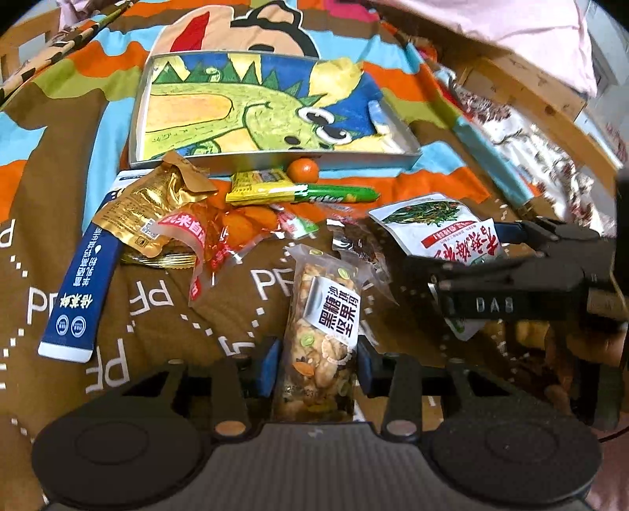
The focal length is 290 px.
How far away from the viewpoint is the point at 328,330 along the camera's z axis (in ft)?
0.455

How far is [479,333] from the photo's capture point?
0.749ft

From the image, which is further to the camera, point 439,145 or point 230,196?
point 439,145

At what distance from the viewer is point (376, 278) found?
239 millimetres

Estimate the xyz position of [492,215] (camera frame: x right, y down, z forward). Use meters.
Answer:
(0.216, -0.071, 0.306)

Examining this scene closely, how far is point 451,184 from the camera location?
346 millimetres

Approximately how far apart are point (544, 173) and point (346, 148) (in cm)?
38.0

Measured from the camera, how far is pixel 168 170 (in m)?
0.203

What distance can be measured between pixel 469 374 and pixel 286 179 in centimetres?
20.6

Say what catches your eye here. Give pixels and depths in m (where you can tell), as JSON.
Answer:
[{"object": "dinosaur-print tin tray", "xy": [275, 160], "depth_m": 0.280}, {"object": "blue stick pack", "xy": [82, 290], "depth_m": 0.134}, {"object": "small orange", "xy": [302, 169], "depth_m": 0.281}, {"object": "gold pouch", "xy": [146, 211], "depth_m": 0.179}, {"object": "clear nut-brittle packet", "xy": [320, 326]}, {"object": "red-orange packet", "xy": [220, 232], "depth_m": 0.190}]

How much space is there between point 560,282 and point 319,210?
0.719 feet

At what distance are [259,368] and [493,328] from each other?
235mm

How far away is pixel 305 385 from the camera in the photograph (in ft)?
0.400

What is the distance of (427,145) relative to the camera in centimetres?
39.3

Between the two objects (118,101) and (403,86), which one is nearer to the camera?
(118,101)

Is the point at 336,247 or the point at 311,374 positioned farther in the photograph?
the point at 336,247

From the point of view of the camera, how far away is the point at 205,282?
7.27 inches

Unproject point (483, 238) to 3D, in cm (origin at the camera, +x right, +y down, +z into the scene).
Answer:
(14.0, -2.9, 21.5)
